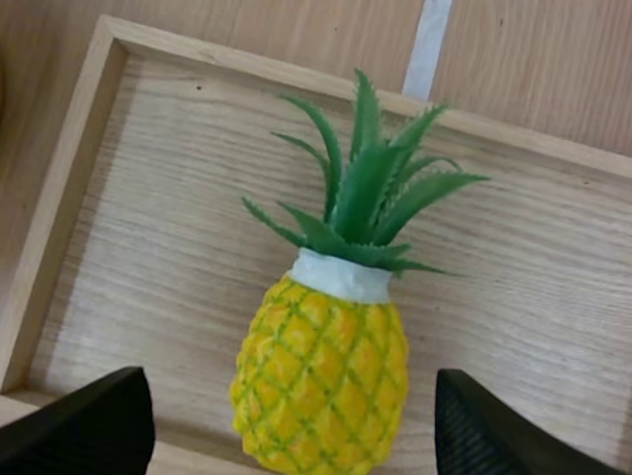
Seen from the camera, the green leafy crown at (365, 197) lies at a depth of 16 cm.
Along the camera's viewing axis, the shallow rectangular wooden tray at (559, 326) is 20 cm out.
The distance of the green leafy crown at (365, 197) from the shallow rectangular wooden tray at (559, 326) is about 11 cm.
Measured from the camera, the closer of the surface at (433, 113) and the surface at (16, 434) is the surface at (16, 434).
